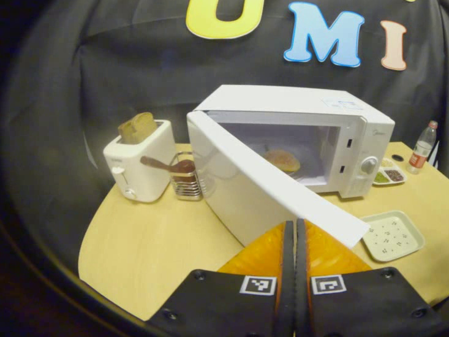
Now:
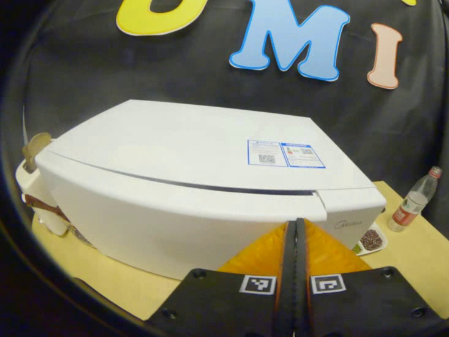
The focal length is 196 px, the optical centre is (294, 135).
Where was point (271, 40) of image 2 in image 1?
[310, 40]
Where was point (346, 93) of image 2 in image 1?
[366, 75]
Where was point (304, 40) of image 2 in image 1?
[333, 38]
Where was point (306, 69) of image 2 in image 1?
[337, 59]
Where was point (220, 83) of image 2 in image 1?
[278, 72]
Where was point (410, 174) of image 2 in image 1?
hidden
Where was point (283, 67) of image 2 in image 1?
[321, 59]
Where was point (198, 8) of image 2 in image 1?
[256, 19]
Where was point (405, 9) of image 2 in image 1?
[406, 5]
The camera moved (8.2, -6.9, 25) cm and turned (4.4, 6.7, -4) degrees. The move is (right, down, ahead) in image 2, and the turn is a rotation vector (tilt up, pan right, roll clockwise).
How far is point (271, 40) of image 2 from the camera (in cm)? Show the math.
Match in image 1: (310, 40)
Lens distortion: too large to triangulate
Estimated depth ≈ 53.7 cm
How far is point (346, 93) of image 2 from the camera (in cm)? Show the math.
Match in image 1: (366, 75)
Lens distortion: too large to triangulate
Estimated depth ≈ 69.4 cm
